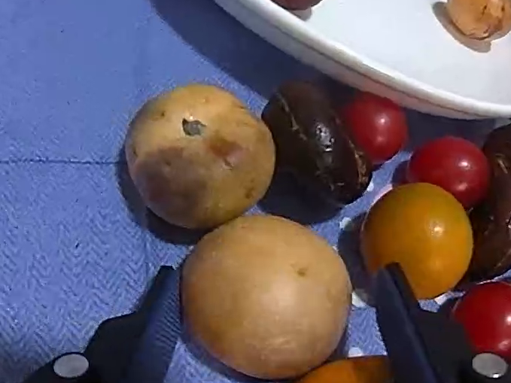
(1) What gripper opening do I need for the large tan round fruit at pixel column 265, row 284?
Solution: ~4.4 cm
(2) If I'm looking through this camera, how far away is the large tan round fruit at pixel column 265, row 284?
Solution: ~10.5 cm
